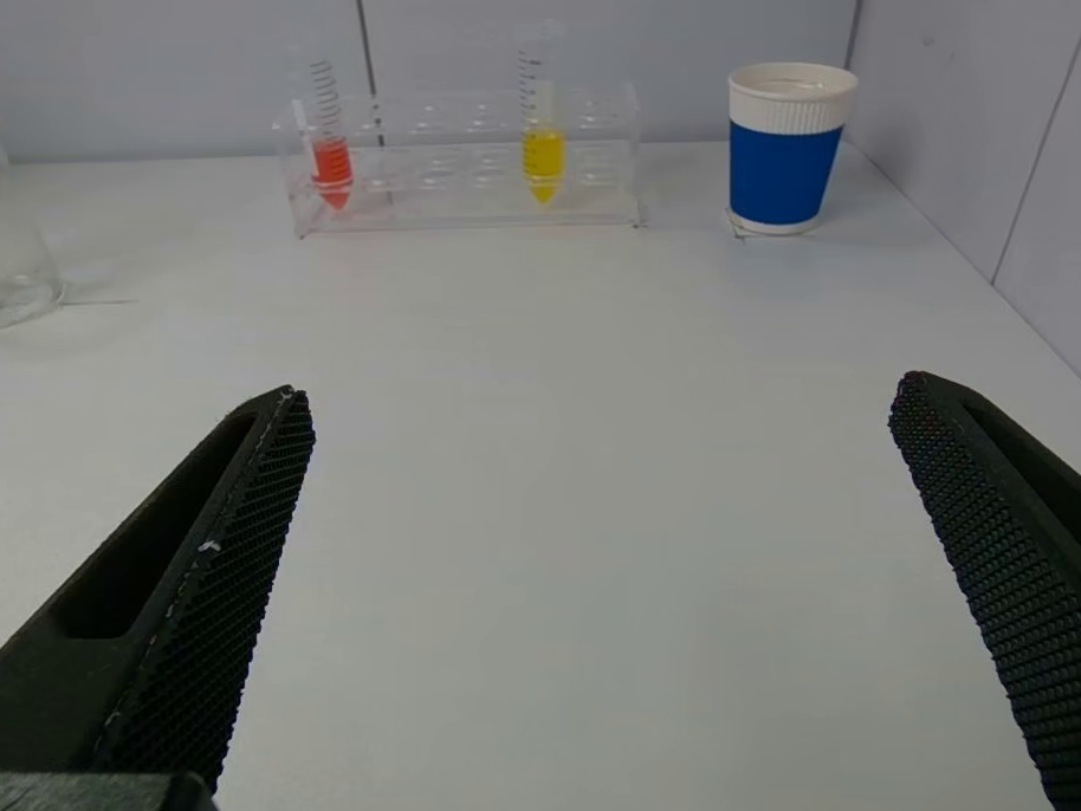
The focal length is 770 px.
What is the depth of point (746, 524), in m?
0.299
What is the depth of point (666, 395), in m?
0.368
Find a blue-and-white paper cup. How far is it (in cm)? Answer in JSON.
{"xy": [791, 96], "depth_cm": 44.3}
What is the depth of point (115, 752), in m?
0.067
